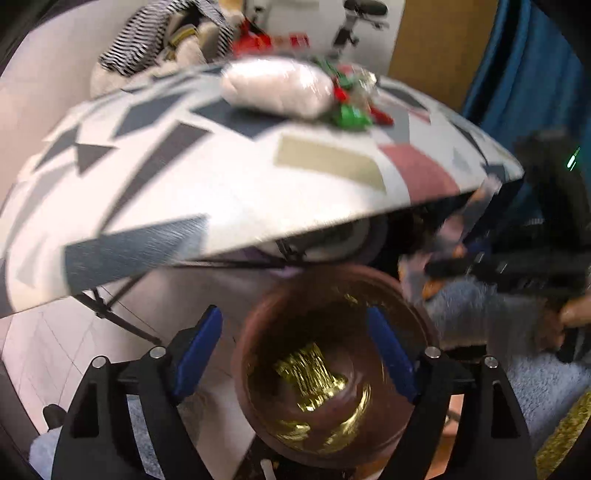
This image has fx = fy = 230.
(1) I want the depth gap: how far behind the round brown bin at pixel (417, 321) is the spot at pixel (239, 292)? Answer in meters.
Solution: 0.350 meters
(2) The crumpled gold foil wrapper at pixel (310, 376) and the round brown bin at pixel (417, 321): distance? Answer in meters.
Solution: 0.246 meters
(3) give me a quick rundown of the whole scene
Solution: A table with a geometric-patterned cover has a clear-white plastic bundle and some red and green wrappers on it. Below it, a brown bin with gold wrappers inside sits on a tiled floor between the gripper's jaws. Another dark gripper-like device is on the right, near a blue curtain.
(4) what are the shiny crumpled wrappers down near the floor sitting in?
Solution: a round brown bin
(5) What's the distance to the white plastic bag at pixel (277, 88) from the camera position? Answer in meters.
Solution: 0.169 meters
(6) Let me know whether the crumpled gold foil wrapper at pixel (310, 376) is farther from the camera than 0.28 meters. Answer yes or no.
Solution: yes
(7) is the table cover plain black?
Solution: no, it's mostly white with geometric shapes
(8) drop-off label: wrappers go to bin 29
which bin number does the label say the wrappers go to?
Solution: The label says bin 29.
